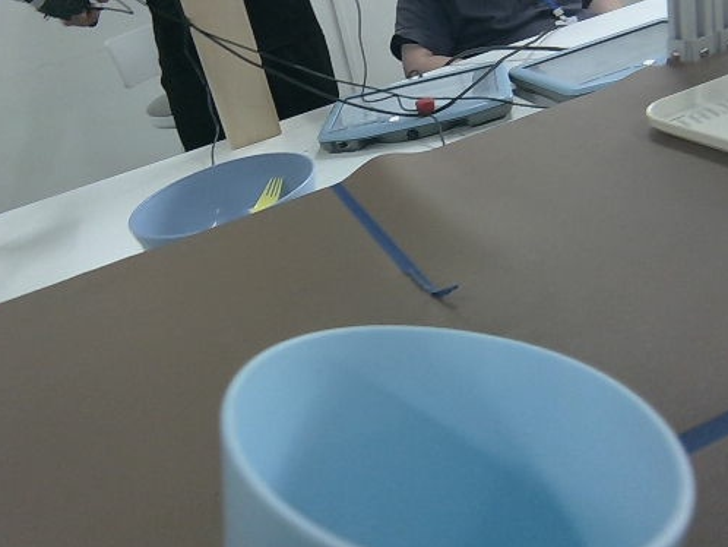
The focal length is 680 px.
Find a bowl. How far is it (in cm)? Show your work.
Position in the image: (218, 195)
Edge pixels: (129, 227), (312, 160)
Span in pixels = sqrt((312 - 129)**2 + (227 - 160)**2) = 195 px
Real span ~ 21.5 cm
Distance from the camera = focal length * real span / span in pixels = 680 * 21.5 / 195 = 75.0 cm
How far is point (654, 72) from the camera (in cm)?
69.8
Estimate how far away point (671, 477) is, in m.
0.159
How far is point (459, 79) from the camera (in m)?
1.101
